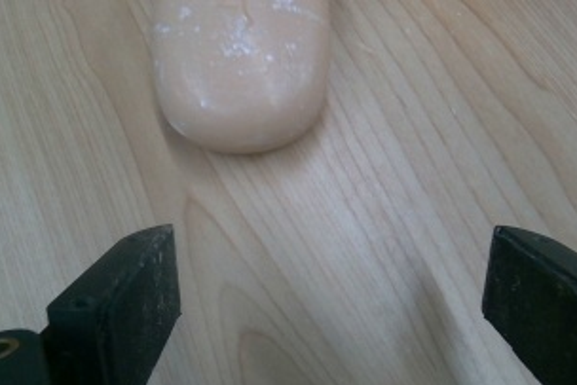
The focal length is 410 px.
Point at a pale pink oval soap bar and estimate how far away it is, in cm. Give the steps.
Pixel: (241, 52)
Edge pixels: (156, 76), (327, 76)
Size in the image = 327 - 156 = 171 px
True size: about 5.2 cm
Distance = focal length * true size / size in the image = 410 * 5.2 / 171 = 12.5 cm
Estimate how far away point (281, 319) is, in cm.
12.4
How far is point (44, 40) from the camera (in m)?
0.155
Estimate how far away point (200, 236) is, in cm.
13.1
